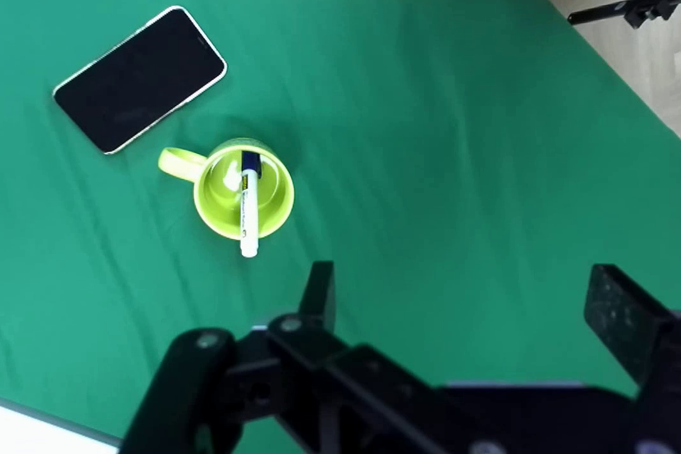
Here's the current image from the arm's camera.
Could you check which is nearer to the camera, the black phone or the green cloth? Answer in a sentence.
Between the black phone and the green cloth, the lens is nearest to the black phone.
longest dimension the black phone
A rough figure will do. Answer in a sentence.
Judging from the image, the black phone is about 6 inches long.
Distance from the marker seen at x=252, y=164 to the black phone seen at x=164, y=66? A rough figure will do. Answer in a sentence.
Taking depth into account, the black phone seen at x=164, y=66 and the marker seen at x=252, y=164 are 5 inches apart.
